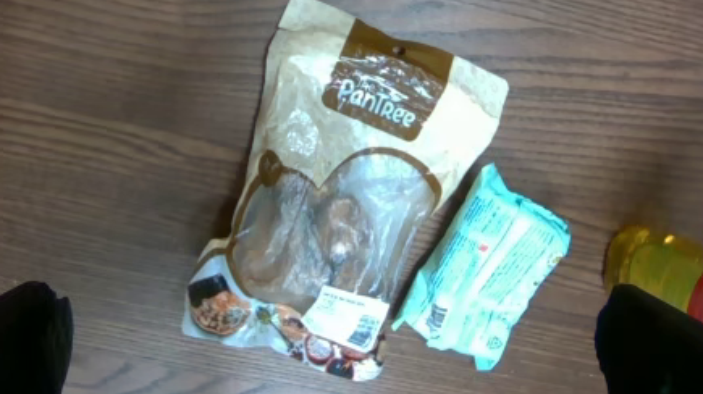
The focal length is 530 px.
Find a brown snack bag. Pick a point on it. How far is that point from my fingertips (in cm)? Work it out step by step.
Where the fingertips would meet: at (311, 315), depth ~ 9.5 cm
Brown snack bag: at (380, 108), depth ~ 33.7 cm
Ahead = object depth - fingertip depth = 33.7 - 9.5 = 24.2 cm
Right of the fingertips ~ 4.2 cm
Down from the fingertips ~ -4.7 cm
Total distance = sqrt(ahead**2 + right**2 + down**2) = sqrt(24.2**2 + 4.2**2 + (-4.7)**2) = 25.0 cm
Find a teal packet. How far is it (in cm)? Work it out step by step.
Location: (498, 254)
Edge pixels: (439, 347), (531, 201)
Apparent size = sqrt((531 - 439)**2 + (347 - 201)**2) = 173 px
Actual size ~ 11.6 cm
Depth = focal length * actual size / apparent size = 530 * 11.6 / 173 = 35.5 cm
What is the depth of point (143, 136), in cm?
34.3
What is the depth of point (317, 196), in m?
0.327
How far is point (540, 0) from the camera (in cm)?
35.4
